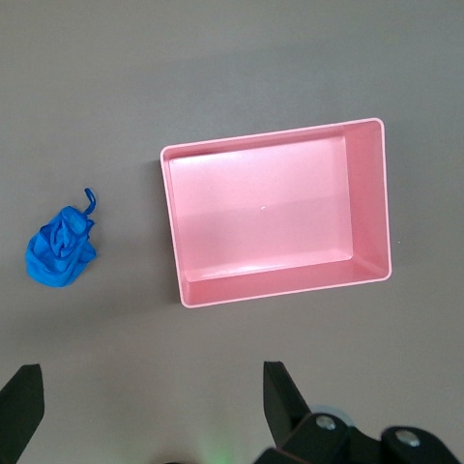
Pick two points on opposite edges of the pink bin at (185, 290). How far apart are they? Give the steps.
Physical size ≈ 33.7 cm
Edges: (171, 228), (387, 198)
Size in pixels = √((387 − 171)² + (228 − 198)²) = 218 px
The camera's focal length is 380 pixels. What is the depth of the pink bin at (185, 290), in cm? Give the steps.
Depth = focal length × physical size / size in pixels = 380 × 33.7 / 218 = 58.7 cm
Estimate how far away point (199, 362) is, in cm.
68.8
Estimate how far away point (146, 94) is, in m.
0.608
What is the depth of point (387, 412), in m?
0.710
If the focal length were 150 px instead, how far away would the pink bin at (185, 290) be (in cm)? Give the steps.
Depth = focal length × physical size / size in pixels = 150 × 33.7 / 218 = 23.2 cm
